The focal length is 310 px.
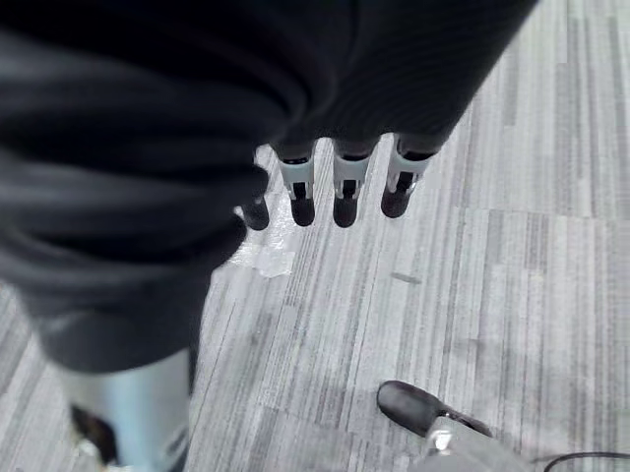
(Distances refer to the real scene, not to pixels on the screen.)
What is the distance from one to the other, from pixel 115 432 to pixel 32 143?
0.09 m

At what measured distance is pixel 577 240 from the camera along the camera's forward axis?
0.54 metres

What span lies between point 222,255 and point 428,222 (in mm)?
615

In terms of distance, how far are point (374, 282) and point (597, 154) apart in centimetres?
47.1

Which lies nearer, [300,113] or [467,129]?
[300,113]

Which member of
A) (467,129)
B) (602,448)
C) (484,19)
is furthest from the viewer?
(467,129)

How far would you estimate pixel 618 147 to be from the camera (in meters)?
0.56

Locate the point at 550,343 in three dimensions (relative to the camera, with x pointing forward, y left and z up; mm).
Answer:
(517, -416, -154)

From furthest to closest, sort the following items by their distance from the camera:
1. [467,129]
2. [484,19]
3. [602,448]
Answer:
1. [467,129]
2. [602,448]
3. [484,19]

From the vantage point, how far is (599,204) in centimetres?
54.9

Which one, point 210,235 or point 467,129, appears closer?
point 210,235

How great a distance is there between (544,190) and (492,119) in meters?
0.18

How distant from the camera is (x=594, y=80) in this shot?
0.61 meters

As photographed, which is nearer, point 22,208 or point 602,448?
point 22,208

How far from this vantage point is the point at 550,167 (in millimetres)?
586

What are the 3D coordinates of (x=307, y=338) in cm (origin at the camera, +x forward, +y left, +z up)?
(62.4, -1.5, -17.6)

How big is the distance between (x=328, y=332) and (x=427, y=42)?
0.59 meters

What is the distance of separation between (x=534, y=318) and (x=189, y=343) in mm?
631

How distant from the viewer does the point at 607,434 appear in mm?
464

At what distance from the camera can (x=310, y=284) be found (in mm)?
651

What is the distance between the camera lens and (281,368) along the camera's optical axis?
62.4 cm

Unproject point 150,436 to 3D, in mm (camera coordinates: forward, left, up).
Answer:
(97, 47, -58)

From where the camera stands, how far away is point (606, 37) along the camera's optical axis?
622 mm
